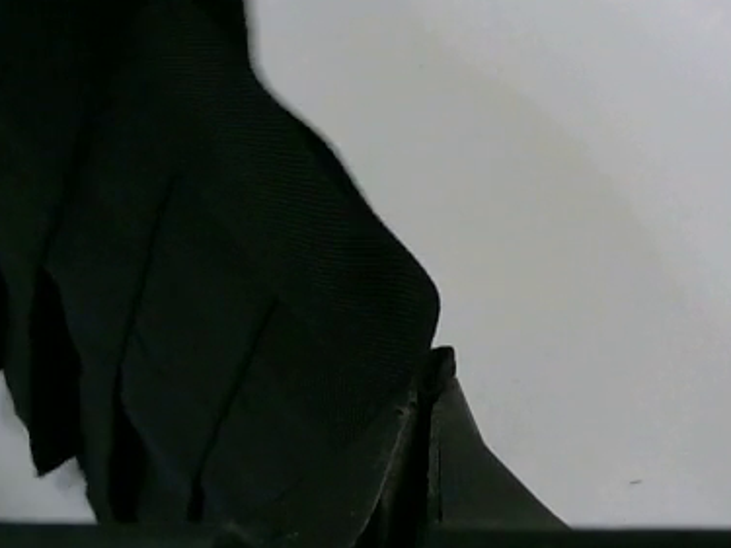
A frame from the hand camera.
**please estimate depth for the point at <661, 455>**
~47.5 cm.

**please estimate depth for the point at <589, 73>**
~56.0 cm.

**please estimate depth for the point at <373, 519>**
~7.9 cm.

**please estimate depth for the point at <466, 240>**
~52.6 cm.

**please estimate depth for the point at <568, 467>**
~47.6 cm.

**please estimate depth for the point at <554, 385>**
~49.3 cm.

